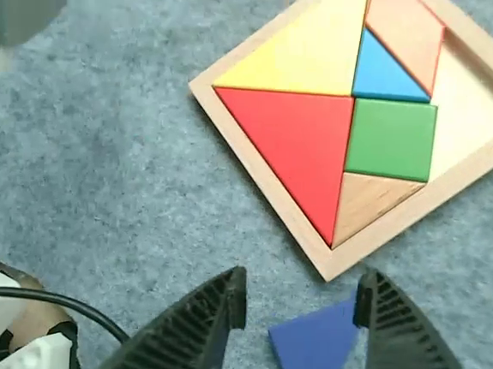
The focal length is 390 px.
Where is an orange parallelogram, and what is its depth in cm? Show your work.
Pixel: (407, 29)
Opposite edges: (393, 54), (435, 16)
Apparent span = √((435 - 393)² + (54 - 16)²) = 57 px
Actual span ≈ 2.6 cm
Distance from the camera = focal length × actual span / apparent span = 390 × 2.6 / 57 = 17.8 cm
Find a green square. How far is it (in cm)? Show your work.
Pixel: (390, 139)
Opposite edges: (350, 132), (432, 143)
Apparent span = √((432 - 350)² + (143 - 132)²) = 83 px
Actual span ≈ 3.4 cm
Distance from the camera = focal length × actual span / apparent span = 390 × 3.4 / 83 = 16.0 cm
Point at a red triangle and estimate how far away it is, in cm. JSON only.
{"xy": [296, 141], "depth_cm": 17.6}
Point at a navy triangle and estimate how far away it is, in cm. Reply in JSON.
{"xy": [313, 351], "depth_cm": 16.0}
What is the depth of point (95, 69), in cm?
21.5
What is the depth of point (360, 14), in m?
0.179
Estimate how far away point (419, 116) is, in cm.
16.6
